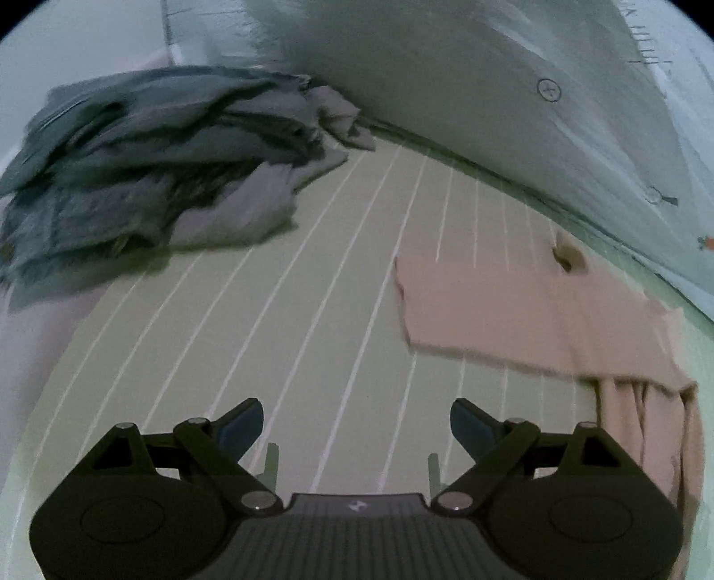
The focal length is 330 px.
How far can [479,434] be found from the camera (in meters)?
0.109

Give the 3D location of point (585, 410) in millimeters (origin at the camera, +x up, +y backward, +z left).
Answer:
(-74, -236, -203)

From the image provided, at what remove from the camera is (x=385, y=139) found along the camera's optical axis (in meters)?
0.415

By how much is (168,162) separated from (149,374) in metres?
0.178

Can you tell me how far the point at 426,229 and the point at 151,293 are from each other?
0.261 m

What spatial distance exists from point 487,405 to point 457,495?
0.601 feet

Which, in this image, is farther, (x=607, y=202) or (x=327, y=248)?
(x=607, y=202)

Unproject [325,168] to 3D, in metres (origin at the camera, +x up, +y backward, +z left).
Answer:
(0.177, -0.343, 0.034)

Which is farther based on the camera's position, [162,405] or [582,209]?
[582,209]

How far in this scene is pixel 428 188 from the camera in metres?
0.363

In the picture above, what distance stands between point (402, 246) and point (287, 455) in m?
0.207

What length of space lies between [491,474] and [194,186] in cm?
31.0

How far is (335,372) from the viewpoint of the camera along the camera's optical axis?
0.731 feet

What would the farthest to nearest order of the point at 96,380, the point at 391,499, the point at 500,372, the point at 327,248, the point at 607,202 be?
the point at 607,202
the point at 327,248
the point at 500,372
the point at 96,380
the point at 391,499

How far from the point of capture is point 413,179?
36.8cm

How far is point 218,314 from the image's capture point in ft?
0.762

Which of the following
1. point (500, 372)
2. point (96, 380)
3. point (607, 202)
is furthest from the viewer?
point (607, 202)

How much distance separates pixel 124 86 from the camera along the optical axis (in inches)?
7.51

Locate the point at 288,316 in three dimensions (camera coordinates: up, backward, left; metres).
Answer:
(0.007, -0.241, 0.050)

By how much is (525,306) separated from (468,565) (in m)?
0.289

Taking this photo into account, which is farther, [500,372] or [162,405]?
[500,372]

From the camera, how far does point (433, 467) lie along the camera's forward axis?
0.197 m

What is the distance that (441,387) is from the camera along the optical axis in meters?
0.229
